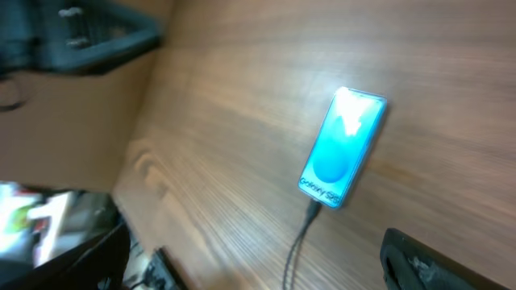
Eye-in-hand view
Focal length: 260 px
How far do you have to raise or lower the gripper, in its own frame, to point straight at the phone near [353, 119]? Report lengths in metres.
down: 0.037
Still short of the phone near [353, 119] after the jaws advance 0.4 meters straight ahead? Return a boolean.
False
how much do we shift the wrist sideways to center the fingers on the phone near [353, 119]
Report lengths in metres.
right: 0.122
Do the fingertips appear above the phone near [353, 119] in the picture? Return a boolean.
False
